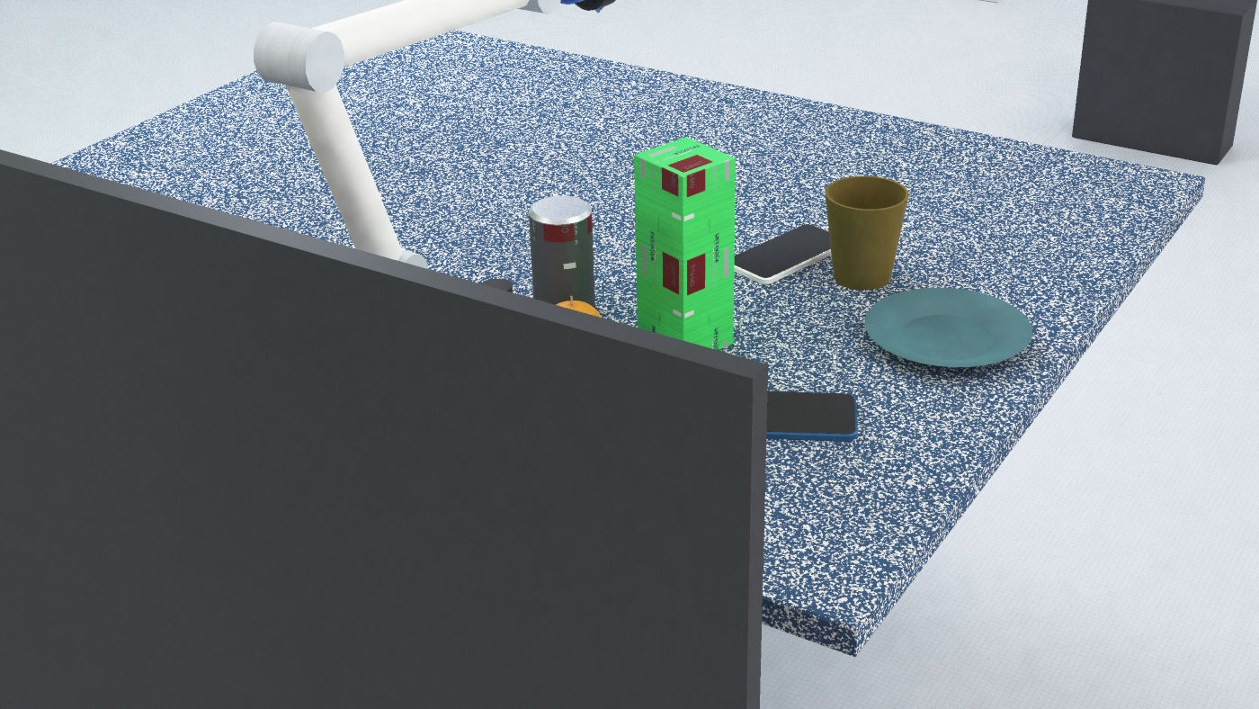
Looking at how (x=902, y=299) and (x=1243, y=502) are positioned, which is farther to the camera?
(x=1243, y=502)

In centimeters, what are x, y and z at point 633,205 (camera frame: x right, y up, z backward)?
(0.5, 18.0, -205.4)

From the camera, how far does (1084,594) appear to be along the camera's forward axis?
8.327 ft

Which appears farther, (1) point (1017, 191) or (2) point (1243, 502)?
(2) point (1243, 502)

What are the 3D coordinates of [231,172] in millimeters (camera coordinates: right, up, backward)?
(-509, 233, -2165)

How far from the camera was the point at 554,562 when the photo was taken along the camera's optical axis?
119.1 centimetres

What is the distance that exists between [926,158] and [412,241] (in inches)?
26.31

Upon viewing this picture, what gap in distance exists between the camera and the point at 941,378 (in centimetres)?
168.6

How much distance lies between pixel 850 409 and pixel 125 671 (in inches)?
28.47

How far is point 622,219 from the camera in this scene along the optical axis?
6.631 ft

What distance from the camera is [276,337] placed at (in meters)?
1.245

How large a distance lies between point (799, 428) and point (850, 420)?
0.166 feet

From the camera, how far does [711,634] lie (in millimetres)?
1138

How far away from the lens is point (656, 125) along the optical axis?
227.4 centimetres

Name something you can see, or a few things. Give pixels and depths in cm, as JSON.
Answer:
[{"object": "can", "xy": [562, 250], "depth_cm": 175.2}, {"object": "box", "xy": [685, 242], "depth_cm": 164.9}]

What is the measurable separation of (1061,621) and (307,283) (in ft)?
5.275

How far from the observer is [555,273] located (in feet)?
5.793

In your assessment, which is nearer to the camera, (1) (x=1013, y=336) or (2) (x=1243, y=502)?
(1) (x=1013, y=336)
